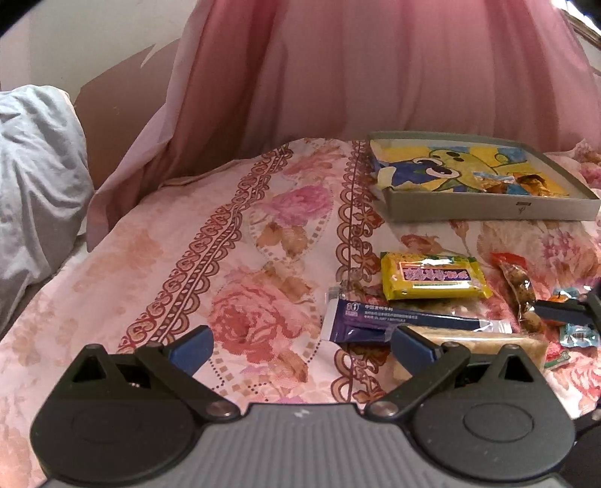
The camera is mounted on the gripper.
**Straight-line distance, point [396, 345] to point [252, 96]? [centimeters]**
Around 57.6 centimeters.

**Tell me if point [307, 382] is nearer to the camera than 30 centimeters. Return a boolean.**
True

**Which is closer to where the photo was taken from, point [252, 96] or point [396, 345]?**
Point [396, 345].

**How far away from the viewer does point [297, 373] sit? [centimeters]**
Around 18.9 centimeters.

**What distance is point [310, 62] from the camera at? [centimeters]**
Around 45.7 centimeters.

**is point [285, 324] closer than 10 centimeters to the camera
Return a boolean.**
False

**How far into the scene is point [501, 289], counting from the camera? [centimeters]**
Around 24.0 centimeters.

